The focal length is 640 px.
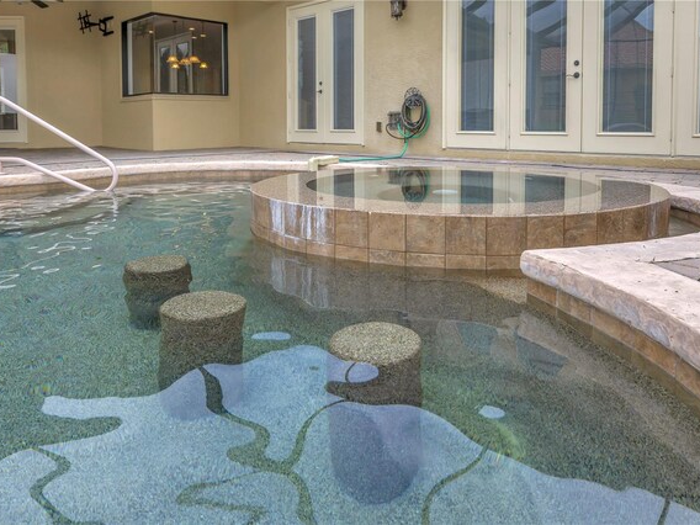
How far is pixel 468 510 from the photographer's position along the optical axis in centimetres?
117

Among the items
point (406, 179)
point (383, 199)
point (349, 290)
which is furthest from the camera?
point (406, 179)

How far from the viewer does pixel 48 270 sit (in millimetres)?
2970

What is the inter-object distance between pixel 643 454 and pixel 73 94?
11916 millimetres

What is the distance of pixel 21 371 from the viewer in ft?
5.94

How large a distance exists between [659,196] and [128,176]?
4.86m

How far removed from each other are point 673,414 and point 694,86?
524 centimetres

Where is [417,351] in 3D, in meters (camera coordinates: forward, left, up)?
(1.50, -0.16, -0.21)

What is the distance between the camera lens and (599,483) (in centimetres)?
123

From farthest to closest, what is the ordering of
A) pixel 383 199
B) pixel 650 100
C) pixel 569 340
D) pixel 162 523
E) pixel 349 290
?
1. pixel 650 100
2. pixel 383 199
3. pixel 349 290
4. pixel 569 340
5. pixel 162 523

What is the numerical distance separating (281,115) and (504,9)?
164 inches

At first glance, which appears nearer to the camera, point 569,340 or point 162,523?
point 162,523

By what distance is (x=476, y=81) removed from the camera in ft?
24.3

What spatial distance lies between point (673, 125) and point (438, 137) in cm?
281

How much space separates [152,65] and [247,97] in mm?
1568

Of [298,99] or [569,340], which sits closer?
[569,340]

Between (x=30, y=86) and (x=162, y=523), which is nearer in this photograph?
(x=162, y=523)

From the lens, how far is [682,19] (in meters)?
5.71

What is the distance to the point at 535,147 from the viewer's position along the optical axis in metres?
7.00

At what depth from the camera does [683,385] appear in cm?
147

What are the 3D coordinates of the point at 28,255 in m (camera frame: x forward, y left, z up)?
(3.26, 1.62, 0.03)

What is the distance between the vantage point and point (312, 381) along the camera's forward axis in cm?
173

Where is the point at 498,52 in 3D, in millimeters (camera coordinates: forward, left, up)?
(7115, -1653, 2338)
